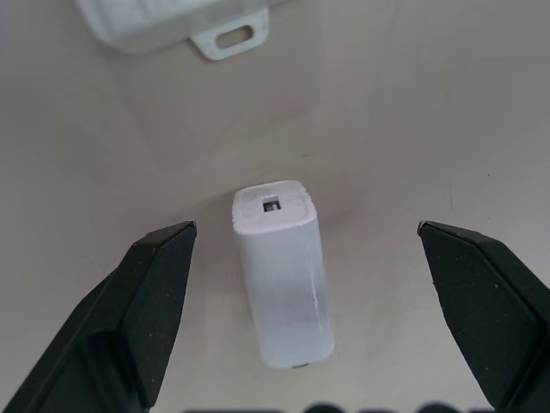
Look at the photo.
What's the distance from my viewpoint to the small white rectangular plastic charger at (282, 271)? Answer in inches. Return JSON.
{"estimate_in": 3.6}
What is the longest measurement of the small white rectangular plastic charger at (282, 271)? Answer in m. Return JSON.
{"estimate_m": 0.056}
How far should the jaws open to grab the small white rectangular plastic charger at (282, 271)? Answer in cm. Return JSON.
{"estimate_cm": 2.2}
